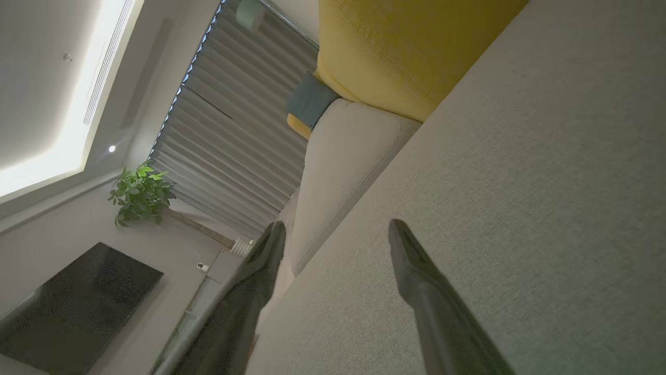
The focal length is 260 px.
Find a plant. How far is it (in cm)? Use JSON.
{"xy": [141, 195], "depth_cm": 311.0}
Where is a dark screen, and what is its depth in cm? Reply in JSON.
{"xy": [78, 302], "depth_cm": 208.3}
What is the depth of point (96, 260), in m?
2.457
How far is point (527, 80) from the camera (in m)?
0.252
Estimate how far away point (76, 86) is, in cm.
238.5
